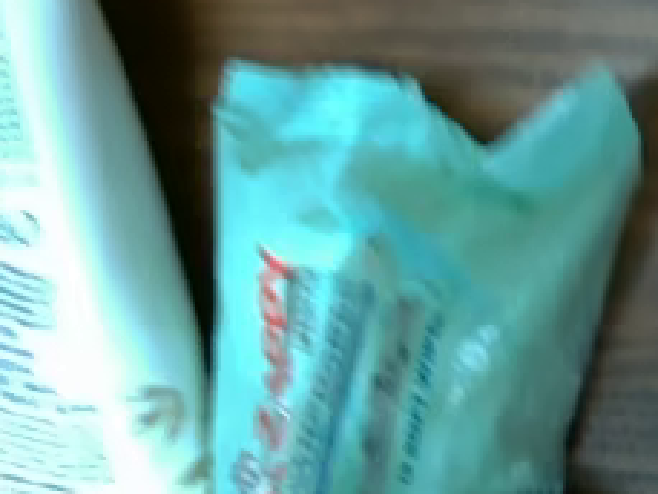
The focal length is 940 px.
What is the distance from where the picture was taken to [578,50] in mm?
139

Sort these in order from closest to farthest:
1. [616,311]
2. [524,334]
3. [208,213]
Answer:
[524,334] < [616,311] < [208,213]

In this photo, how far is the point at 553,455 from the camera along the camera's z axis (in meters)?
0.13

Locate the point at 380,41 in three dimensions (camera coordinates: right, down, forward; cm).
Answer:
(0.9, -3.3, 15.3)

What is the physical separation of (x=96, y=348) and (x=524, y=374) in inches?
2.92

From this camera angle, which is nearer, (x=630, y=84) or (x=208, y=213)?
(x=630, y=84)

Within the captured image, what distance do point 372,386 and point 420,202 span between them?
2.6cm

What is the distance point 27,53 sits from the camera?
144 mm

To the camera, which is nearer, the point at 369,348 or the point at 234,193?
the point at 369,348

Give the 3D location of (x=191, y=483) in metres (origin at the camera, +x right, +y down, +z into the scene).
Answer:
(-0.025, 0.043, 0.168)

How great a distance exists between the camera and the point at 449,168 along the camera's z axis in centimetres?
13.2

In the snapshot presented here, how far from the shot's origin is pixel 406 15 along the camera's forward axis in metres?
0.15

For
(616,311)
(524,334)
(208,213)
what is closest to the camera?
(524,334)

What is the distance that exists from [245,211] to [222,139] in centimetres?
1.7

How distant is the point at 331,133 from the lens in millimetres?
144

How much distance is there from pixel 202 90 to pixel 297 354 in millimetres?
62

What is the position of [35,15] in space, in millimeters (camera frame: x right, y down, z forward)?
(-44, -34, 143)

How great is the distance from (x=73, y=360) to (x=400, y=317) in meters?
0.07

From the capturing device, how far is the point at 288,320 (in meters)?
0.13

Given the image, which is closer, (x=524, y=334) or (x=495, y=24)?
(x=524, y=334)

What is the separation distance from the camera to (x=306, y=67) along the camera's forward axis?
16.0cm

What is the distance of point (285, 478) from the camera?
13.0 cm

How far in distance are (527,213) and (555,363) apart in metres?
0.02
